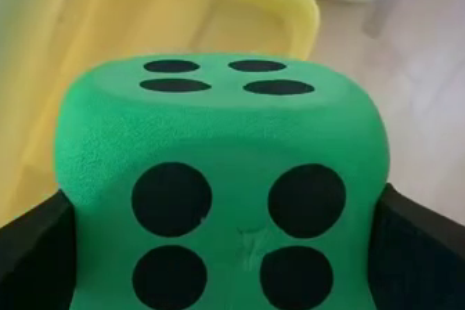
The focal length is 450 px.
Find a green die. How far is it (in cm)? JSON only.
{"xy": [222, 147], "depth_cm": 8.7}
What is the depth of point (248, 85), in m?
0.104
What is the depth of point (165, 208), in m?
0.089
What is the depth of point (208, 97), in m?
0.094
